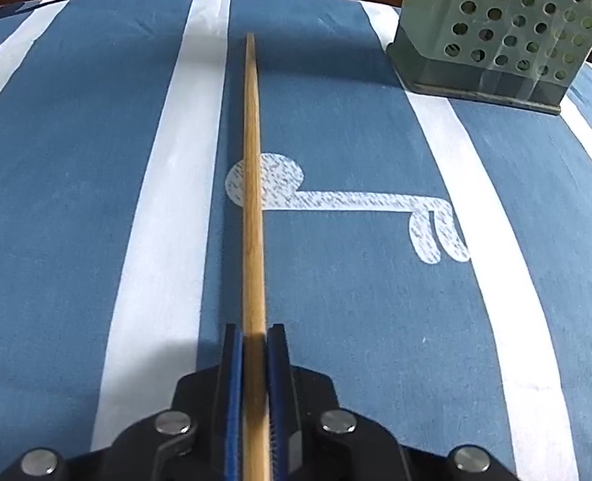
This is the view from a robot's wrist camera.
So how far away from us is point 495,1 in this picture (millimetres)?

195 mm

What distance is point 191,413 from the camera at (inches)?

3.0 in

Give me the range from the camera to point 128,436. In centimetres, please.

6.7 cm

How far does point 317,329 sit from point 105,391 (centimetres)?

7.0 cm

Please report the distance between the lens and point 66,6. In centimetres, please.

27.2 cm

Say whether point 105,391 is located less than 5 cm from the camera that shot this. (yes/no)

no

